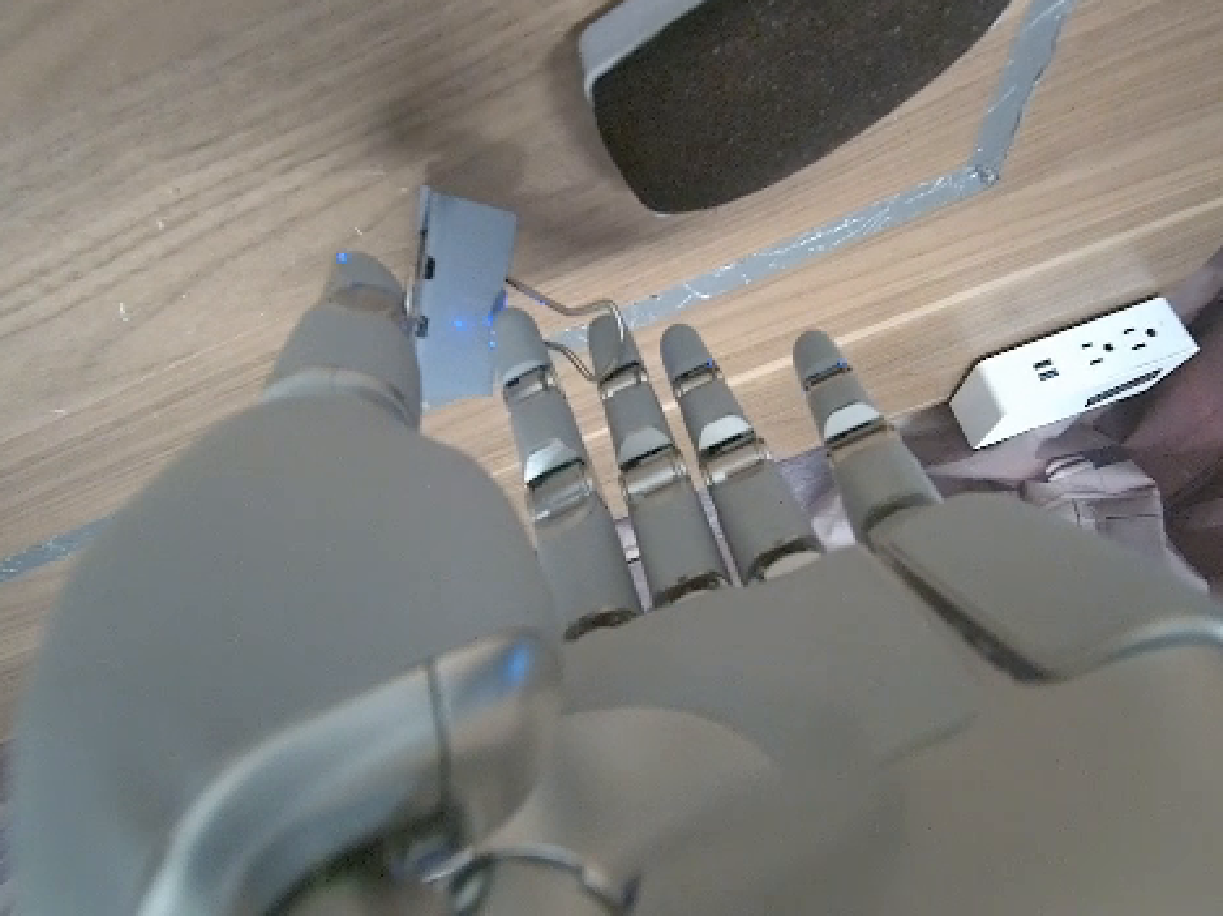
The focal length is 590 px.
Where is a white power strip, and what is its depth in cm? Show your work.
Location: (1104, 358)
Opposite edges: (1057, 332), (1085, 408)
Span in the image = √((1085 − 1057)² + (408 − 332)²) = 81 px
True span ≈ 6.0 cm
Distance = focal length × true span ÷ span in the image = 590 × 6.0 ÷ 81 = 43.7 cm
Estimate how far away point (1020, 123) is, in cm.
23.2
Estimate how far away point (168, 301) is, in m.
0.193
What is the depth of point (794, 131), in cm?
16.0
